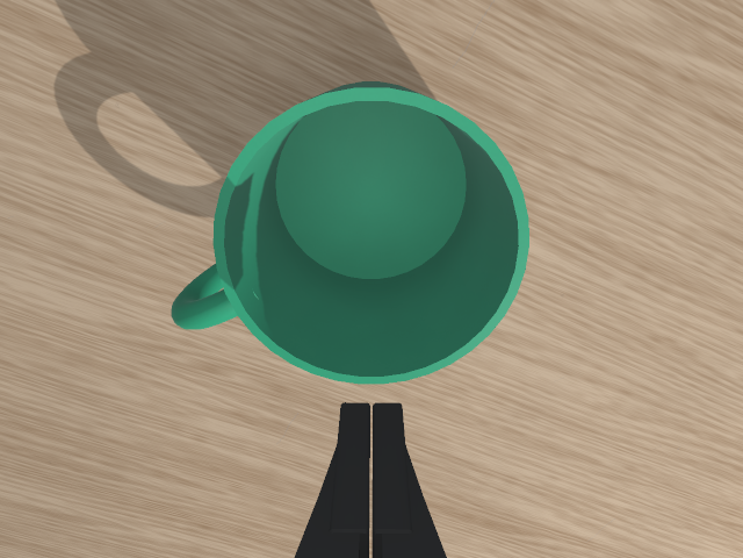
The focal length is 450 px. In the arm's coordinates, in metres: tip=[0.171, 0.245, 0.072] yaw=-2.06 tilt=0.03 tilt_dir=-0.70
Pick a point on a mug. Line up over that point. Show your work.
Mug: pixel (365, 237)
Going straight down, the gripper lands at: (370, 273)
Gap right in the image ≈ -0.003 m
Gap up in the image ≈ 0.018 m
Image right, in the arm's axes = (cos(yaw), sin(yaw)) = (cos(-2.06), sin(-2.06)) = (-0.470, -0.883)
Image up, in the arm's axes = (-sin(yaw), cos(yaw)) = (0.883, -0.470)
Move = gap right × image right + gap up × image up = -0.003 × (-0.470, -0.883) + 0.018 × (0.883, -0.470) = (0.017, -0.006) m
Goal = tip + move = (0.171, 0.245) + (0.017, -0.006) = (0.188, 0.239) m
Length of the move = √(0.017² + (-0.006)²) = 0.018 m
Lined up before moving (within 0.02 m)? 0.018 < 0.02, so yes
